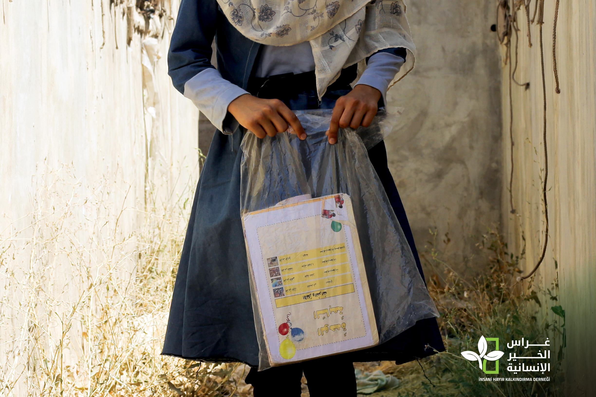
depth to the transparent plastic bag at (371,221) (feet) ... 4
depth reading for the dark navy skirt at (226,265) (feet) ... 5
range to the shirt cuff at (213,97) (feet) ... 4
range the shirt cuff at (213,97) to the dark navy skirt at (226,265) (feet) ... 1
point (320,285) range from camera (feet) ... 4
measured depth of point (347,235) (feet) ... 4
the school notebook at (309,279) range from camera (feet) ... 4
